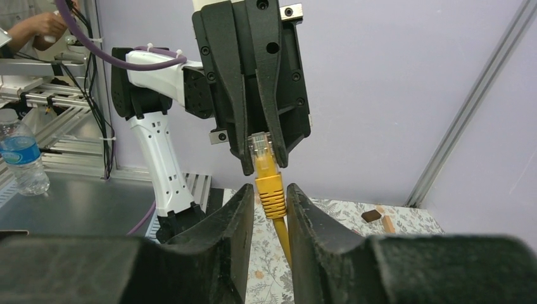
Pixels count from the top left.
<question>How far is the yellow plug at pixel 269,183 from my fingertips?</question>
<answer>Distance is 1.6 centimeters.</answer>
